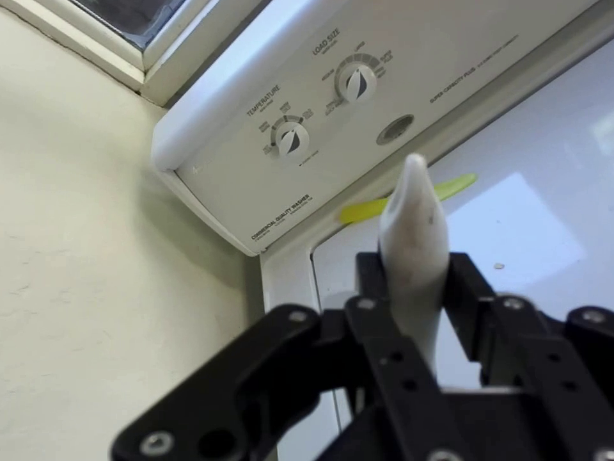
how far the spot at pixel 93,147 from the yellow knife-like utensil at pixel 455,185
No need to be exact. They're about 46 cm apart.
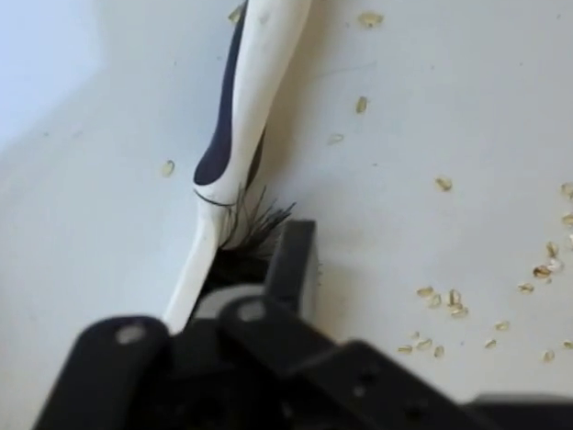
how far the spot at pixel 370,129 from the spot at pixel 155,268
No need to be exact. They're about 13 cm apart.
